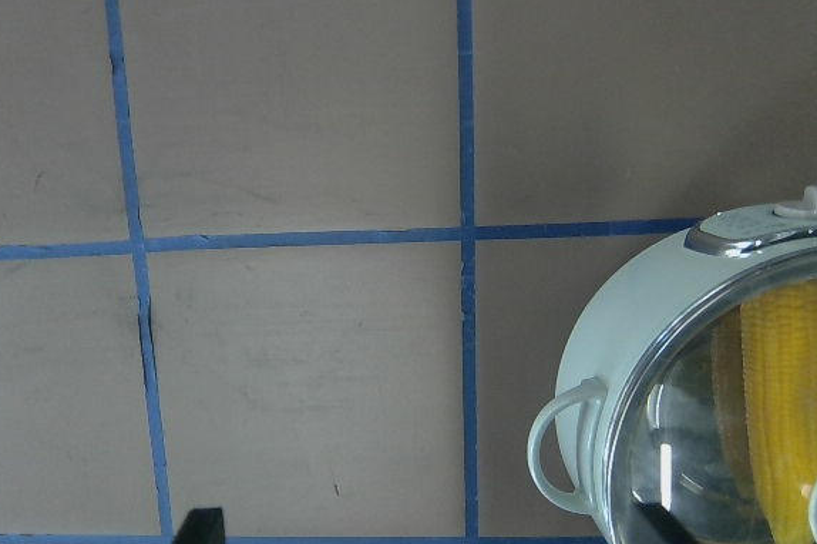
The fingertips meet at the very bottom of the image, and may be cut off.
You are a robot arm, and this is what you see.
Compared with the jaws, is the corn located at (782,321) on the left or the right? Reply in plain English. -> Relative to the gripper, the corn located at (782,321) is on the right.
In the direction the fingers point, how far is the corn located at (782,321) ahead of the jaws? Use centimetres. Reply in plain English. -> In the gripper's forward direction, the gap from the tips to the corn located at (782,321) measures 21.2 centimetres.
